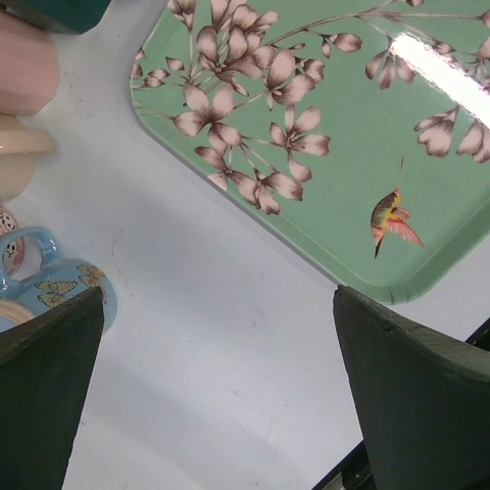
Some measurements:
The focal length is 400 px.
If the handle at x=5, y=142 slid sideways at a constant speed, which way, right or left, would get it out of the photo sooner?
left
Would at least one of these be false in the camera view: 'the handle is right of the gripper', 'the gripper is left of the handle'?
yes
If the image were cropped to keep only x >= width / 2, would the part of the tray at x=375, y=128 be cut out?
no
